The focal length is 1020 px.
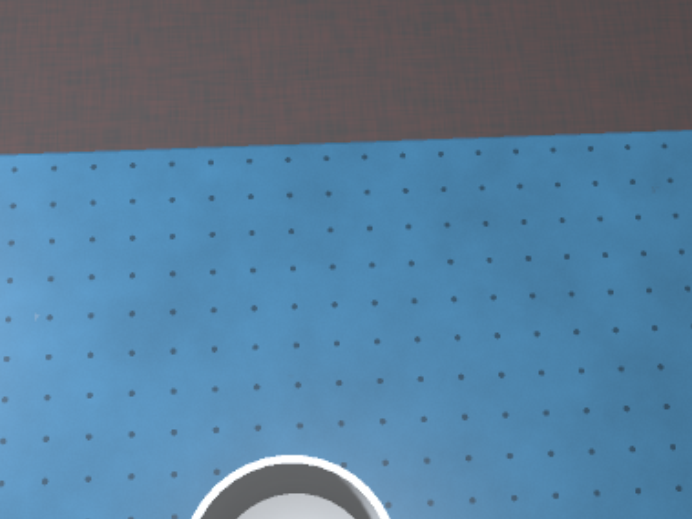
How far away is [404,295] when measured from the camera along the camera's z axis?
20.15 inches

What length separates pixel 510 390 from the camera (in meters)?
0.497

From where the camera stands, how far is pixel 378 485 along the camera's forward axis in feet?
1.572

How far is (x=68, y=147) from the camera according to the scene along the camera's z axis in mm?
1224

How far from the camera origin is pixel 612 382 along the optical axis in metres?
0.499

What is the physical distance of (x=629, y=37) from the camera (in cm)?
129.8

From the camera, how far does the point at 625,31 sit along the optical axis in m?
1.301

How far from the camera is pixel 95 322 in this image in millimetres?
502

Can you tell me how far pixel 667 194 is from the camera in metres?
0.535
